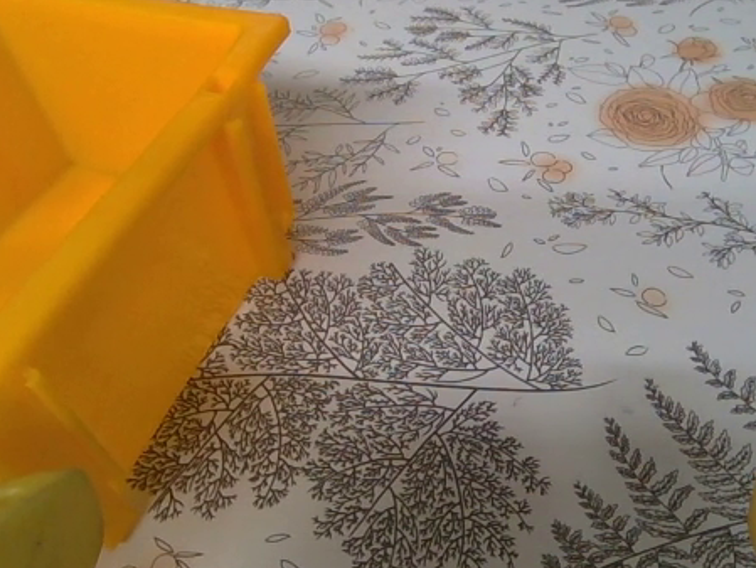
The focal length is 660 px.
- the orange-yellow bin @ (59, 196) lateral offset from jaws (inches; positive means left): 5
- jaw tips to the orange-yellow bin @ (59, 196) forward along the tool axis (inches): 6
